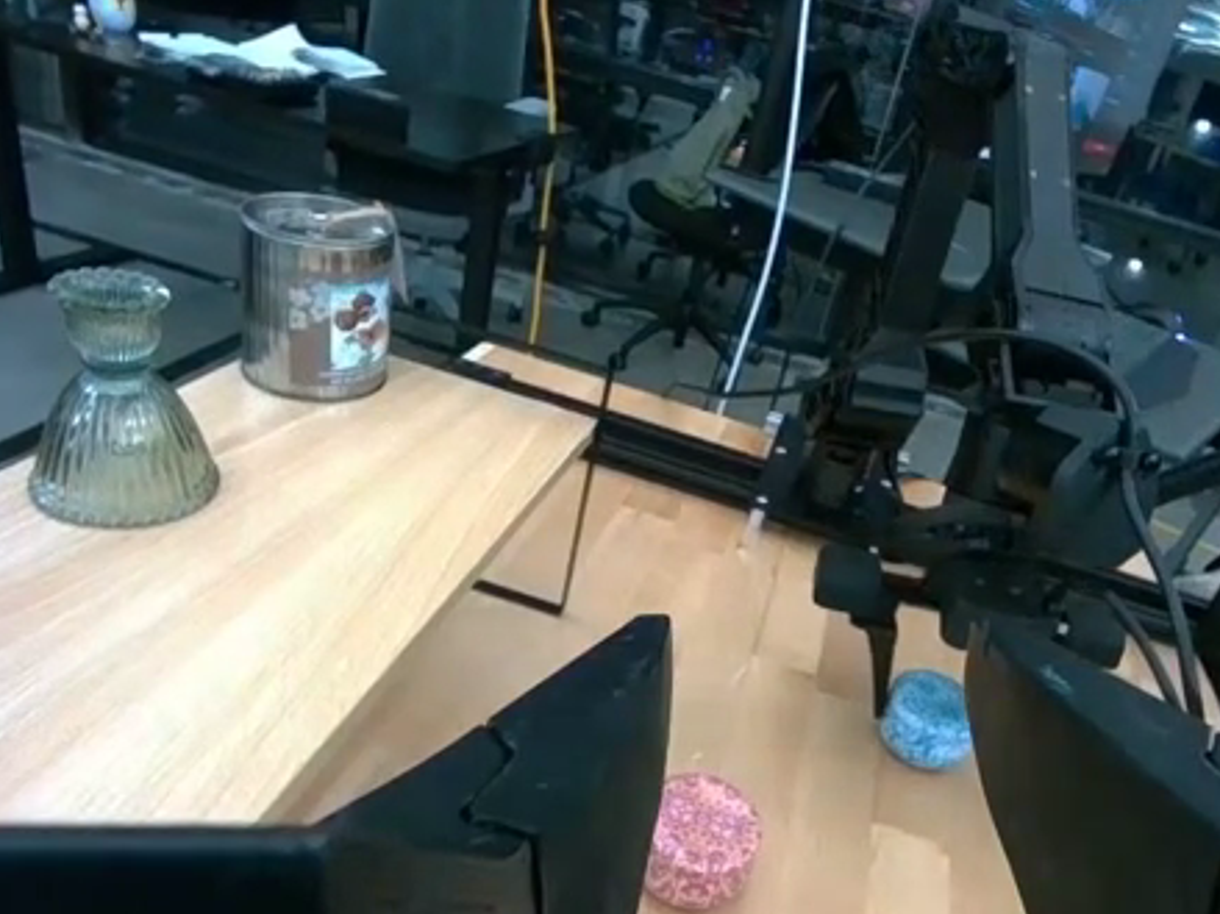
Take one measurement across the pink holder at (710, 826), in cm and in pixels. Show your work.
Actual size ≈ 6.4 cm
Edges: (691, 910), (719, 780)
Size in the image = √((719 - 691)² + (910 - 780)²) = 133 px
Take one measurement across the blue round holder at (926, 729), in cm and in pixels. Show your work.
Actual size ≈ 6.2 cm
Edges: (925, 670), (925, 768)
Size in the image = 768 - 670 = 98 px
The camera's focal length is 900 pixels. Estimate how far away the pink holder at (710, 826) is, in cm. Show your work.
Depth = focal length × actual size / size in the image = 900 × 6.4 / 133 = 43.3 cm
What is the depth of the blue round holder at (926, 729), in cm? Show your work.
Depth = focal length × actual size / size in the image = 900 × 6.2 / 98 = 56.9 cm
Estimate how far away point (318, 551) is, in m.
0.383
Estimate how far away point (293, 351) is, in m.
0.471
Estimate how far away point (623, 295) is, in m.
3.467
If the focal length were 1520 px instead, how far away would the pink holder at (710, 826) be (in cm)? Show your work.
Depth = focal length × actual size / size in the image = 1520 × 6.4 / 133 = 73.1 cm
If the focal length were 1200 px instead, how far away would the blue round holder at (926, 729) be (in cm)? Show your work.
Depth = focal length × actual size / size in the image = 1200 × 6.2 / 98 = 75.9 cm
